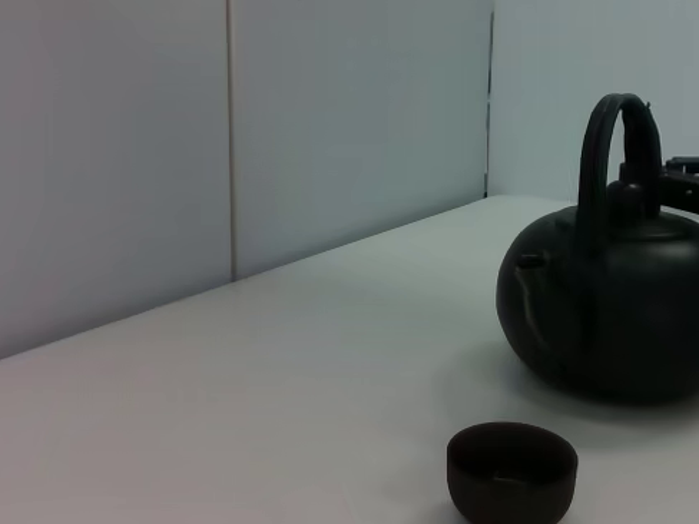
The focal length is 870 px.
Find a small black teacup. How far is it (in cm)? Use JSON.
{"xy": [512, 470], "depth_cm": 35.4}
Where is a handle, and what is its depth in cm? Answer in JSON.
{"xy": [595, 166], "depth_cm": 41.4}
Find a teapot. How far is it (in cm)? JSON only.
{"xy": [623, 301], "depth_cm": 40.2}
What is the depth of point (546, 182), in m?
0.925
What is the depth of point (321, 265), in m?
0.681
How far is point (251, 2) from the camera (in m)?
0.618
